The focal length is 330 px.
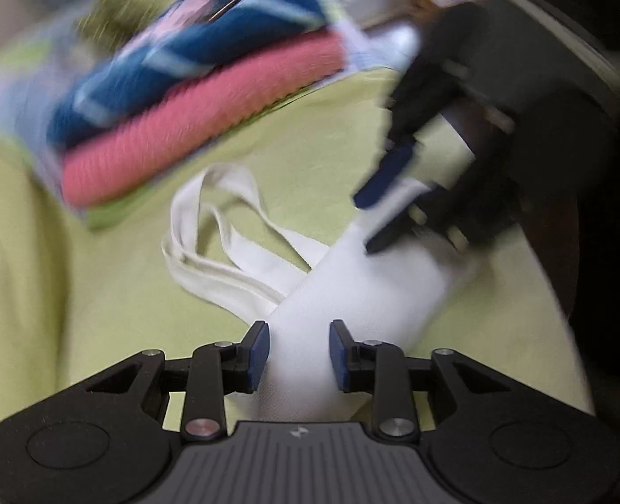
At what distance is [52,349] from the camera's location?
1.173ft

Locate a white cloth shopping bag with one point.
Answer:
[363, 283]

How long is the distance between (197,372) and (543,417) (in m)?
0.09

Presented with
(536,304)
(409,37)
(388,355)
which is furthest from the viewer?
(409,37)

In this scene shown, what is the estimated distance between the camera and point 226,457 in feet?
0.17

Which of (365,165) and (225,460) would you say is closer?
(225,460)

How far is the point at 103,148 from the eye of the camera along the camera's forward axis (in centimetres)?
41.2

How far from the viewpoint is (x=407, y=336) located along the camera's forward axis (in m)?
0.17

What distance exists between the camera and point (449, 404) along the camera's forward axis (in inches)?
2.79

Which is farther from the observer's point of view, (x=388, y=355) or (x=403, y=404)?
(x=388, y=355)

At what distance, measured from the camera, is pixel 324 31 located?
1.101 ft

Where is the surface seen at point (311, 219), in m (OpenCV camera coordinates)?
(0.002, -0.027, 0.278)

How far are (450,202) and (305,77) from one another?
0.32 meters

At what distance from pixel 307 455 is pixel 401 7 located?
1.60 metres

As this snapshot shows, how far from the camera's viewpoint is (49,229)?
1.373 ft

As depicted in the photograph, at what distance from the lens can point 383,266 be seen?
185 mm

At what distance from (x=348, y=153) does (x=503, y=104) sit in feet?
0.69

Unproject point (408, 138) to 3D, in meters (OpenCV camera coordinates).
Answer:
(0.054, -0.062, 0.167)
